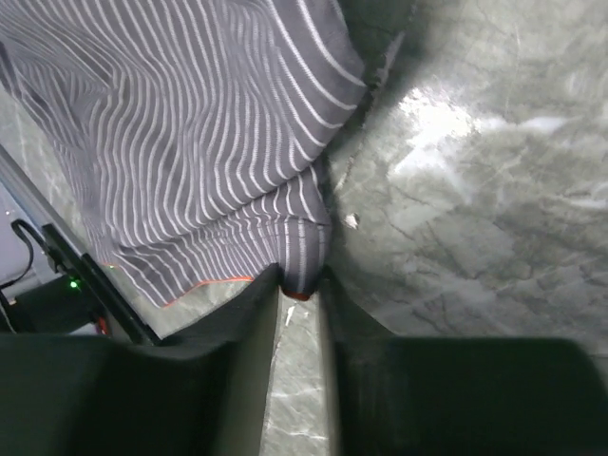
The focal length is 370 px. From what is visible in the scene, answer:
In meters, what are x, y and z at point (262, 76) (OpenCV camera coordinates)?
(-0.015, -0.045, 0.111)

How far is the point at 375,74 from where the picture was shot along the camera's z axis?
0.345 feet

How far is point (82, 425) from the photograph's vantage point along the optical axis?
3.0cm

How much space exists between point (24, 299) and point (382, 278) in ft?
1.329

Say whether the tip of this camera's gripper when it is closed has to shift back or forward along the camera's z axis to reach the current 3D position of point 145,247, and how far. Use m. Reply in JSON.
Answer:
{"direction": "forward", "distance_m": 0.044}

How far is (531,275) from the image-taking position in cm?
9.9

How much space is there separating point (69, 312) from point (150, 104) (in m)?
0.322

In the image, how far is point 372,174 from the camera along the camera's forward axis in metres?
0.119

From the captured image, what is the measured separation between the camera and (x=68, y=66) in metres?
0.201

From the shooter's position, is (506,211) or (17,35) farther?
(17,35)

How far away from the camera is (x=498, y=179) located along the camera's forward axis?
95 mm

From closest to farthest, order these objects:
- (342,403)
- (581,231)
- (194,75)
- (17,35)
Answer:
(342,403), (581,231), (194,75), (17,35)

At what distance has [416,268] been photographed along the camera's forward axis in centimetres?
12.2

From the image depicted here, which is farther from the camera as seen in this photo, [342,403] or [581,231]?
[581,231]

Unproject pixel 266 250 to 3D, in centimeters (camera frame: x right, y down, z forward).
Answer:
(-1.9, 1.0, 15.5)

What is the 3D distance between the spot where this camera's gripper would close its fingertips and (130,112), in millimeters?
112

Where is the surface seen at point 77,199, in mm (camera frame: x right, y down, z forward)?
(-204, -23, 323)

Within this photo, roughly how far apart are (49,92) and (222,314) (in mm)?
231

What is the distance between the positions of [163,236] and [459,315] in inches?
5.15

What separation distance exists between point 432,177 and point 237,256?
0.102m

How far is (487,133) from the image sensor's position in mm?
92

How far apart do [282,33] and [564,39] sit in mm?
62

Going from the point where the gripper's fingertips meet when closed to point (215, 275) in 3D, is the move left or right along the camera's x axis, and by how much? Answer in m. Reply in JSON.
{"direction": "left", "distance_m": 0.046}

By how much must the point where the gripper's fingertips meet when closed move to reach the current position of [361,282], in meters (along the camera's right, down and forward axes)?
(0.024, 0.003, -0.008)

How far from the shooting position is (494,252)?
0.338 ft

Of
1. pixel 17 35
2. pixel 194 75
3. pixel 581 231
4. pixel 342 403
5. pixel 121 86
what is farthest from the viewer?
pixel 17 35
